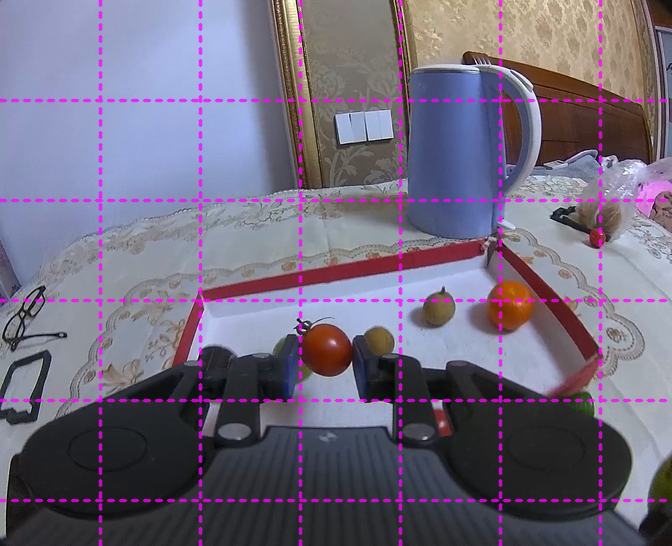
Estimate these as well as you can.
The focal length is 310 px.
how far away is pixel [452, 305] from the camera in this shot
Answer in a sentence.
That's 255 millimetres.

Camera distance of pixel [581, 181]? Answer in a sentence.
It's about 583 millimetres away.

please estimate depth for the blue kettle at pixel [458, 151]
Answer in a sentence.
It's about 350 millimetres away.

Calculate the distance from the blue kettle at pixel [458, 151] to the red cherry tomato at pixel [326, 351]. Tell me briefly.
Roughly 326 millimetres in a straight line.

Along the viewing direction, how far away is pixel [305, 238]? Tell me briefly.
454 millimetres, roughly.

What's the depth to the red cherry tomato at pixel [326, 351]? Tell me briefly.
Roughly 135 millimetres from the viewpoint.

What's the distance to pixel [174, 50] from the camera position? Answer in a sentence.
It's about 692 millimetres away.

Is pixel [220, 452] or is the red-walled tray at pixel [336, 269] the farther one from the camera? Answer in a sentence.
The more distant is the red-walled tray at pixel [336, 269].

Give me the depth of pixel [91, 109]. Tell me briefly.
Looks like 686 millimetres.

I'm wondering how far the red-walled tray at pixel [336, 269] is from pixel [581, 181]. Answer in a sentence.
It comes to 736 millimetres.

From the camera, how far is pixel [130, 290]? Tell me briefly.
Estimated at 387 millimetres.

